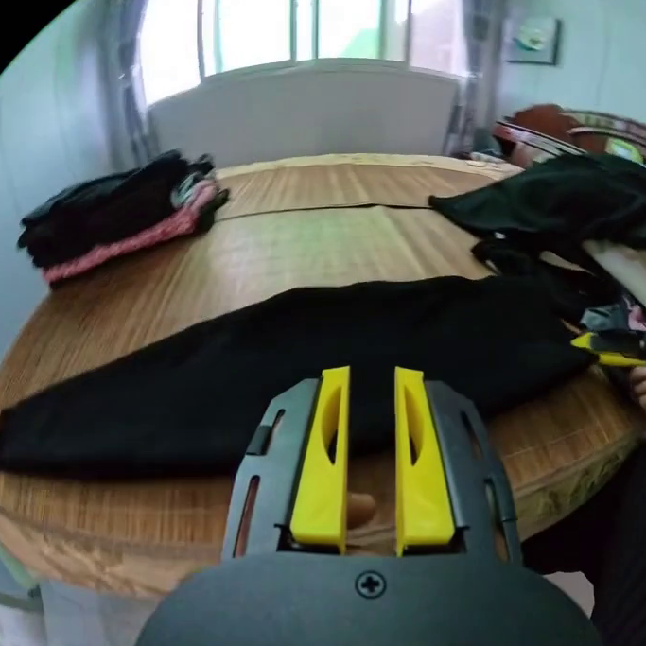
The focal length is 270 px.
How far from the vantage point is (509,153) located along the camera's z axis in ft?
4.286

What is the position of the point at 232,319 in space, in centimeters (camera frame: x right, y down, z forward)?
(-11.2, -0.7, 32.5)

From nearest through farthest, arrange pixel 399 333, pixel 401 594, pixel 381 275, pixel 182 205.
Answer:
pixel 401 594, pixel 399 333, pixel 381 275, pixel 182 205

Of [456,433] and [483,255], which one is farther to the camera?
[483,255]

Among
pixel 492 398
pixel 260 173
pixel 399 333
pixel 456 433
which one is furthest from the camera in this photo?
pixel 260 173

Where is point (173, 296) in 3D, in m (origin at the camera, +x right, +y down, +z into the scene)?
(-0.267, -0.056, 0.450)

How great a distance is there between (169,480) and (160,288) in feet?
1.246

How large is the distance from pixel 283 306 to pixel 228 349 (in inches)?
3.28

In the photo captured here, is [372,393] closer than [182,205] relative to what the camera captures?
Yes

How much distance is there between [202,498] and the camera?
19.9 cm

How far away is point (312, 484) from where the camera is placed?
66mm

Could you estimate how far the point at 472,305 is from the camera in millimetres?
313

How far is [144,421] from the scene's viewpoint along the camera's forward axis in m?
0.222

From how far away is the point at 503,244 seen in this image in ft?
1.541

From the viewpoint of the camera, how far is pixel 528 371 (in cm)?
23.0

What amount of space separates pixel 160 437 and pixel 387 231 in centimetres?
54.3

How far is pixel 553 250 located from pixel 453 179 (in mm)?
682

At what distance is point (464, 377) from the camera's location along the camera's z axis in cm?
23.9

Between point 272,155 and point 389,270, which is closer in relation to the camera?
point 389,270

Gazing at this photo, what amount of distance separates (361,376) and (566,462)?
247 millimetres

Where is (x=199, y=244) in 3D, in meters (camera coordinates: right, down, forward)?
(-0.287, -0.188, 0.590)

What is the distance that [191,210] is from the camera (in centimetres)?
59.9

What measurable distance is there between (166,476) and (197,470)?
44 mm
